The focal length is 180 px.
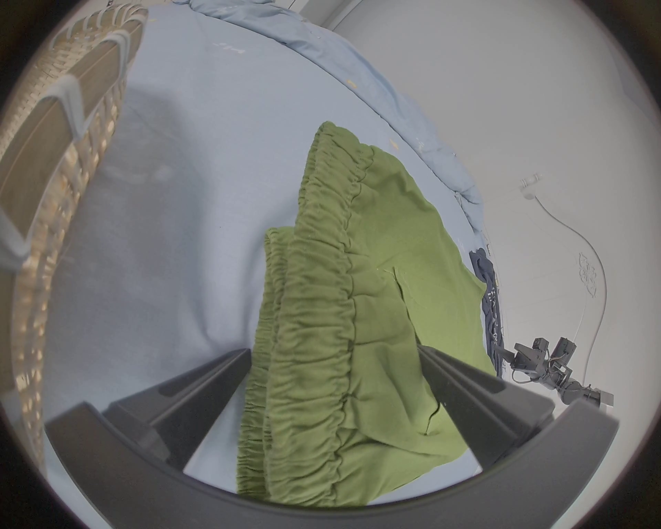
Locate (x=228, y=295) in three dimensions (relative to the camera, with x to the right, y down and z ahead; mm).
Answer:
(-49, 15, 77)

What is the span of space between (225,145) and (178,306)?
0.103m

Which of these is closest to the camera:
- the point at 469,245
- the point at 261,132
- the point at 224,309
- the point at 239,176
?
the point at 224,309

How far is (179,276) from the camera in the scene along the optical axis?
6.5 centimetres

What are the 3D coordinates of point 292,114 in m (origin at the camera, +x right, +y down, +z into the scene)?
(-0.039, -0.153, 0.146)

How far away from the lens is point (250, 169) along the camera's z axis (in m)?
0.102

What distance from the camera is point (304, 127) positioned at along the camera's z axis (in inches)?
5.91

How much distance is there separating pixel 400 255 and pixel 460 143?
5.456 ft

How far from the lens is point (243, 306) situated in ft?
0.263

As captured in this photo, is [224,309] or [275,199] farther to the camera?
[275,199]

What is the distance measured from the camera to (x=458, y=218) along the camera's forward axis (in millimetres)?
508

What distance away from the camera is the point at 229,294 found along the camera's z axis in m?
0.077

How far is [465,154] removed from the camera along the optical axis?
1.096m

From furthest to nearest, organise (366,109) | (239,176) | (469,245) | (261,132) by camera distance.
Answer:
(469,245)
(366,109)
(261,132)
(239,176)

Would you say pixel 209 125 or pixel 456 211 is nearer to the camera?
pixel 209 125

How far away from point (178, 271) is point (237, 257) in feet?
0.096

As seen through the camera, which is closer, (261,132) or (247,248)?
(247,248)

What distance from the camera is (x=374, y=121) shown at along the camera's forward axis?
0.294 m

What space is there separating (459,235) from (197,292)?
57.3 cm

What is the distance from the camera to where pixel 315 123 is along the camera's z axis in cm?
16.4

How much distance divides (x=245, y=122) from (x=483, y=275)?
0.700 meters

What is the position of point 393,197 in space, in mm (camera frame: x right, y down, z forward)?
(47, -50, 124)
